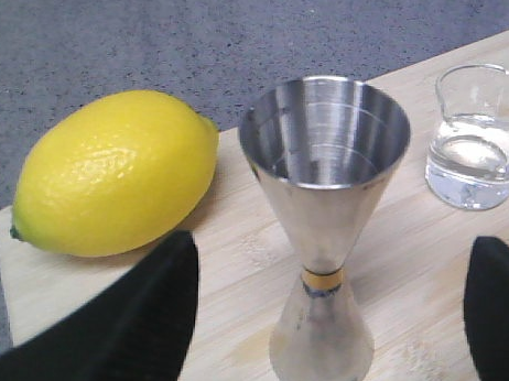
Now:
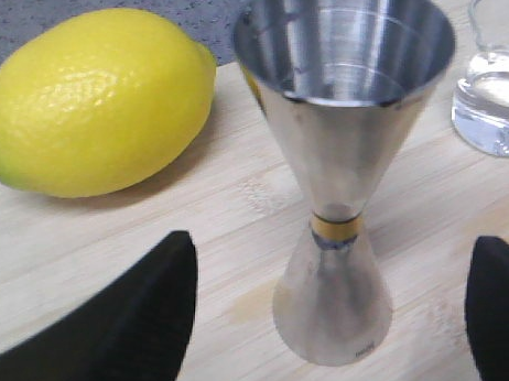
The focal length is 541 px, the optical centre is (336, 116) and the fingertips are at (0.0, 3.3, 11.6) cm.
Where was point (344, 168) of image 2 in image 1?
[327, 233]
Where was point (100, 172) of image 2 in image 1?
[121, 234]
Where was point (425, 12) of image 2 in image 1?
[390, 107]
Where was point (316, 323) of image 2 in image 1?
[307, 362]
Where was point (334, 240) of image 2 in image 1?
[321, 289]
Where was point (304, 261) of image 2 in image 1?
[296, 308]
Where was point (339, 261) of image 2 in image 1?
[326, 307]
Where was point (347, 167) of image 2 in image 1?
[330, 232]
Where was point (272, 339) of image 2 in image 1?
[269, 378]
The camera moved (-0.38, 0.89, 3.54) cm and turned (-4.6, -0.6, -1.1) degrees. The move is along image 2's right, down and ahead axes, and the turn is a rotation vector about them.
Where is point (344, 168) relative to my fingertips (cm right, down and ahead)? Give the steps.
Same point in image 1: (327, 233)
Lens distortion: small
Corrected for the turn = (327, 233) rotated by (4.6, 0.6, 1.1) degrees = (331, 188)
Disparity in y = 188 − 168 = 20 px
Pixels from centre = 188 − 116 = 72 px
Depth = (focal length × move down − pixels from centre × move ahead) ÷ disparity = (541 × 0.89 − 72 × 3.54) ÷ 20 = (481.49 − 254.88) ÷ 20 = 226.61 ÷ 20 = 11.3 cm
Right of the camera = (x − centre x) × depth ÷ focal length = (344 − 336) × 11.3 ÷ 541 = 0.2 cm
Down from the camera = (y − centre y) × depth ÷ focal length = (168 − 116) × 11.3 ÷ 541 = 1.1 cm
Offset = (right, down, depth) − fingertips = (0.2, 1.1, 11.3) − (0.0, 3.3, 11.6) = (0.2, -2.2, -0.3) cm
Between the fingers? no
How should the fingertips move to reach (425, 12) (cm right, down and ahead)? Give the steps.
Same point in image 1: (390, 107)
Lens distortion: small
Corrected for the turn = (390, 107) rotated by (4.6, 0.6, 1.1) degrees = (397, 64)
Disparity in y = 64 − 12 = 52 px
Pixels from centre = 64 − 116 = -52 px
Depth = (focal length × move down − pixels from centre × move ahead) ÷ disparity = (541 × 0.89 − (-52) × 3.54) ÷ 52 = (481.49 − (-184.08)) ÷ 52 = 665.57 ÷ 52 = 12.8 cm
Right of the camera = (x − centre x) × depth ÷ focal length = (425 − 336) × 12.8 ÷ 541 = 2.1 cm
Down from the camera = (y − centre y) × depth ÷ focal length = (12 − 116) × 12.8 ÷ 541 = -2.5 cm
Offset = (right, down, depth) − fingertips = (2.1, -2.5, 12.8) − (0.0, 3.3, 11.6) = (2.1, -5.8, 1.2) cm
Between the fingers? no
